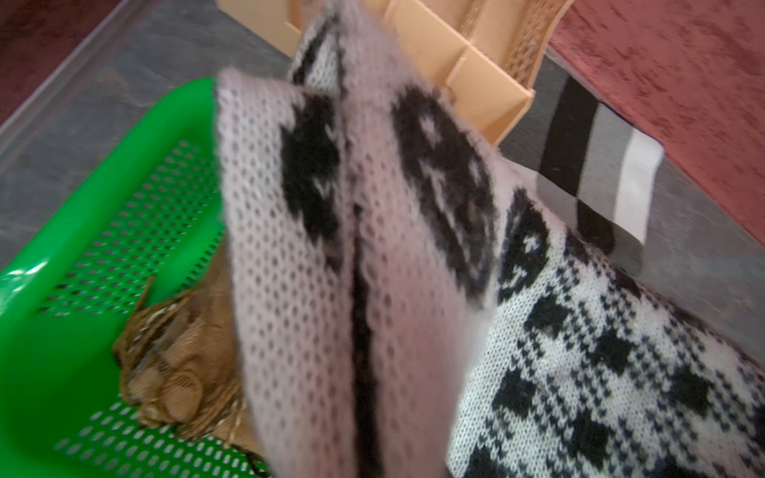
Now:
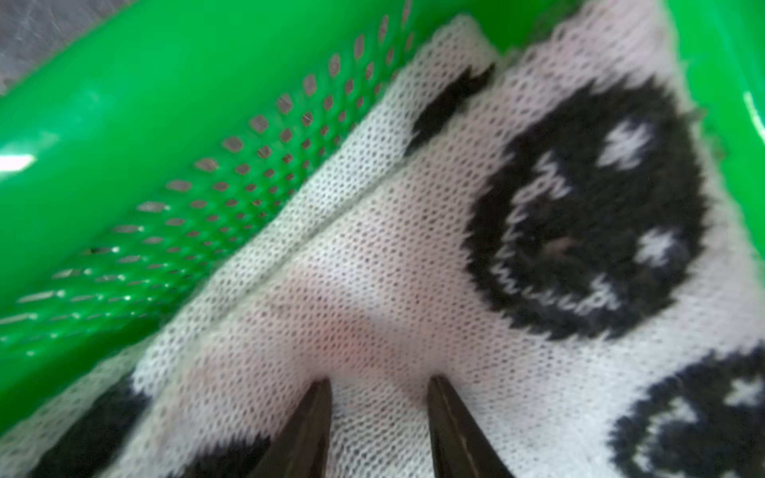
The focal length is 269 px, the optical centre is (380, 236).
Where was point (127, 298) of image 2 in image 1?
[102, 287]
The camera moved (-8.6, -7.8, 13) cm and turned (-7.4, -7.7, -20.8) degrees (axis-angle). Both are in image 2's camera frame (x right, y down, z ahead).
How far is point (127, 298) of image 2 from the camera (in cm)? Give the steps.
Same point in image 1: (102, 287)
Lens distortion: small
With the camera's turn undone = (102, 287) rotated by (7.4, 7.7, 20.8) degrees = (172, 164)
Parallax in y = 164 - 298 = -134 px
Pixels from centre = 164 - 236 = -72 px
Depth = (focal length · move down - pixels from centre · move ahead) / parallax = (269 · (-7.8) - (-72) · 13) / (-134) = (-2098.2 - (-936)) / (-134) = -1162.2 / (-134) = 8.7 cm
